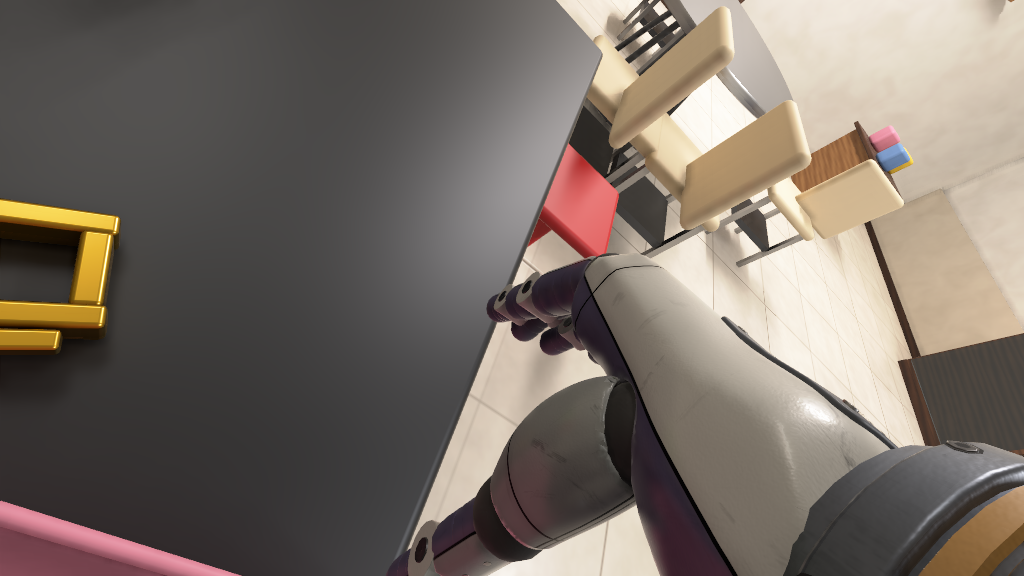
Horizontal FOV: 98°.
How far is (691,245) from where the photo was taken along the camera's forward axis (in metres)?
2.75

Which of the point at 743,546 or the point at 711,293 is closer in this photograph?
the point at 743,546

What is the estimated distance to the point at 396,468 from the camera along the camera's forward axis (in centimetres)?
42.0

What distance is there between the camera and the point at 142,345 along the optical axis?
1.113 feet

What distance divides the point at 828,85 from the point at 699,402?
7.59 meters

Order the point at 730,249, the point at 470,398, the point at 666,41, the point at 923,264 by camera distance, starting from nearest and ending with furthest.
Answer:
the point at 470,398 < the point at 730,249 < the point at 666,41 < the point at 923,264

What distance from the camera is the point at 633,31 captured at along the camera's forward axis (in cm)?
367.5

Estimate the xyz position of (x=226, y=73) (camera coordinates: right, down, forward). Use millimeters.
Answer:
(-298, -224, 470)

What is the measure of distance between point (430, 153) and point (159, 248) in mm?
335

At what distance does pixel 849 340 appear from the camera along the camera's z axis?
4030 millimetres

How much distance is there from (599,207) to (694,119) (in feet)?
9.85

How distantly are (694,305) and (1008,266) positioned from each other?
7.67m

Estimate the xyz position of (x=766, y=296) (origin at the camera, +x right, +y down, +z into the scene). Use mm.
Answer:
(1801, 60, 3192)

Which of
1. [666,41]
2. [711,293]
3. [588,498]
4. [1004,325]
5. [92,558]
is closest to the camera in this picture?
[588,498]

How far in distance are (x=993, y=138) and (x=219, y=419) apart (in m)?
8.65

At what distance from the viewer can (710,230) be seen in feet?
6.10

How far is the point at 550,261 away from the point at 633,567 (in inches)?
43.93

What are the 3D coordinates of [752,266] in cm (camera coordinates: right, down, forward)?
(173.5, -15.5, 325.3)

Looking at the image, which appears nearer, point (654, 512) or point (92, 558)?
point (654, 512)

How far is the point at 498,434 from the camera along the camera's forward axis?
53.68 inches

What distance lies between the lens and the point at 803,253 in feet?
13.82

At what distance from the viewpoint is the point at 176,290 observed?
0.37 meters
